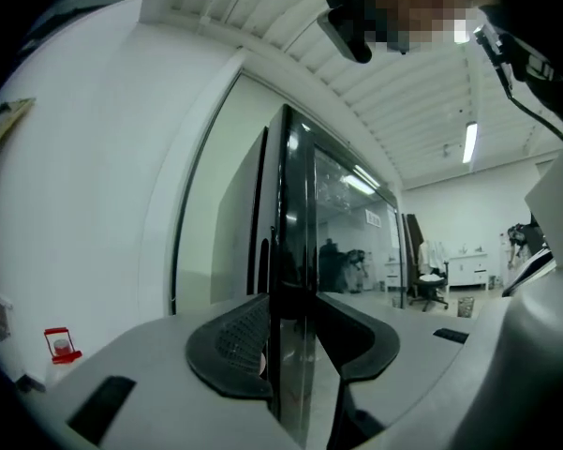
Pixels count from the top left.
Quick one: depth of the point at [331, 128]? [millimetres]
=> 1793 millimetres
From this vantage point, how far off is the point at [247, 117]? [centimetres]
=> 100.1 centimetres
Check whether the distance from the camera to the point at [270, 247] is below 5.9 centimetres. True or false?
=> false
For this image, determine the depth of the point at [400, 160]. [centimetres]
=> 252.4 centimetres
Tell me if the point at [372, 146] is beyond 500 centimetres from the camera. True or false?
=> false
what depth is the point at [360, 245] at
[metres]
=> 0.157 metres
